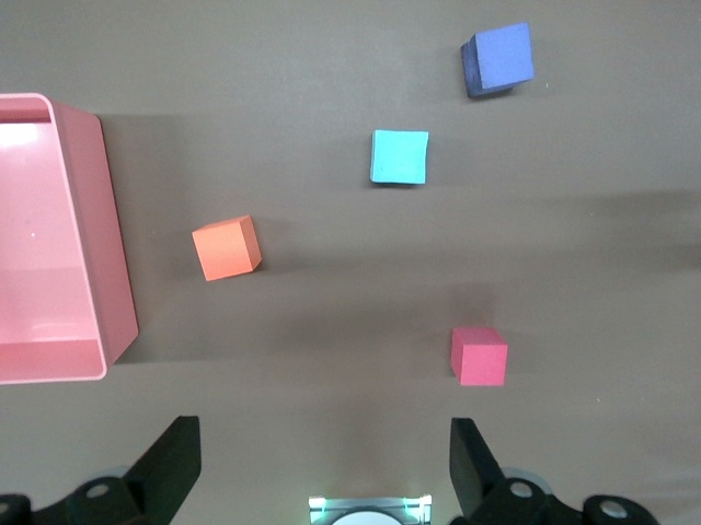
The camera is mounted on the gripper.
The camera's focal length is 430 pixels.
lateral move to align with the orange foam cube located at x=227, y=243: left: 143 mm
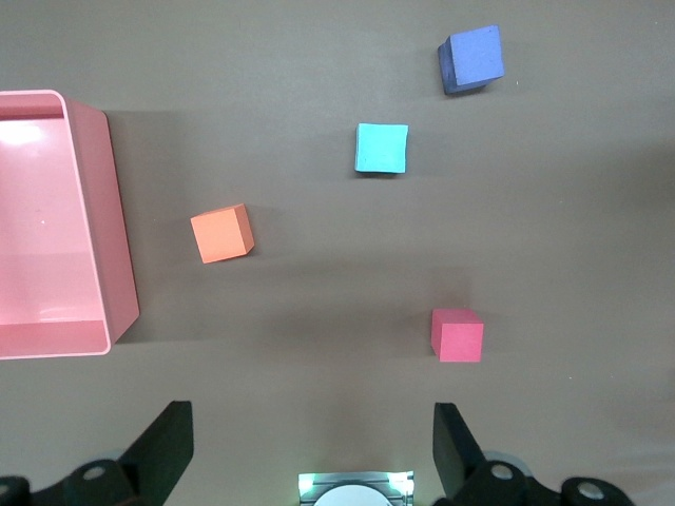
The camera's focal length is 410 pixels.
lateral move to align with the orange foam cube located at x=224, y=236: left: 143 mm
